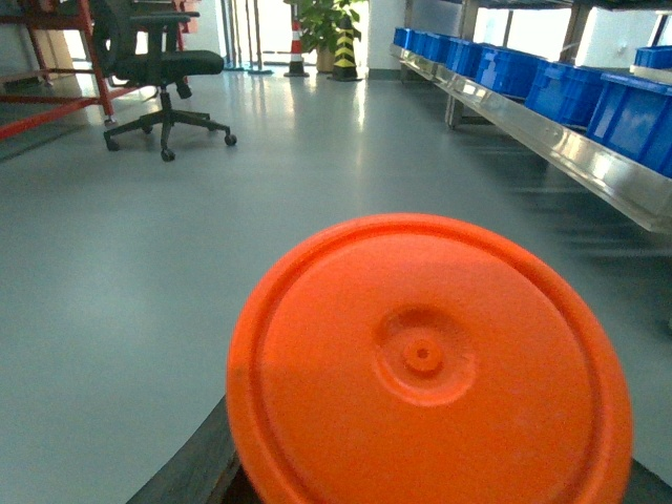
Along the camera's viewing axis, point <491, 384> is 65 millimetres out.
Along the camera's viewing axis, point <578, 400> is 63 millimetres out.
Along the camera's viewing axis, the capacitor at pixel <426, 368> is 66 millimetres out.
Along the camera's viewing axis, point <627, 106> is 967 millimetres out.
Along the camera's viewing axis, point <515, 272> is 67 millimetres out.
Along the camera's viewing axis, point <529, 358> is 65 millimetres out.
